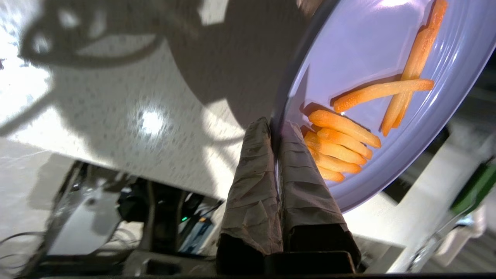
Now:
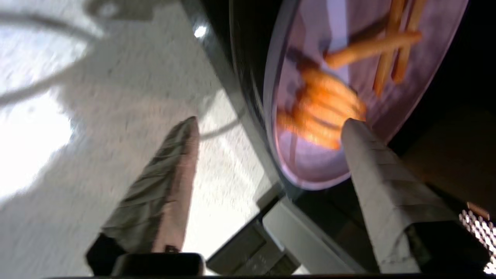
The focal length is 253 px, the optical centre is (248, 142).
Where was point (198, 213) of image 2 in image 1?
hidden
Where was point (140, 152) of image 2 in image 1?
[278, 51]
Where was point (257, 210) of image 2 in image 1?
hidden
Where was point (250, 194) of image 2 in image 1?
hidden
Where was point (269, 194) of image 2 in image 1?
hidden
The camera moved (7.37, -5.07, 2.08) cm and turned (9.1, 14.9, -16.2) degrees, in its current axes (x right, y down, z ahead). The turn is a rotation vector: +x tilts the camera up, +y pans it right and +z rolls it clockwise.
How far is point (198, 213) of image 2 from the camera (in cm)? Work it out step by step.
Match in image 1: hidden, so can't triangulate
Estimated depth ~ 28.8 cm
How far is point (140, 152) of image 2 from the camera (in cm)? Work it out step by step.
Match in image 1: (278, 51)
Lens distortion: small
Without the rotation = (278, 51) rotated by (-9.1, -14.9, 16.2) degrees = (230, 97)
Parallax in x = 230 - 140 = 90 px
Pixels from centre = 230 - 248 = -18 px
Depth = (focal length * move right - pixels from centre * move ahead) / parallax = (253 * 7.37 - (-18) * 2.08) / 90 = (1864.61 - (-37.44)) / 90 = 1902.05 / 90 = 21.1 cm
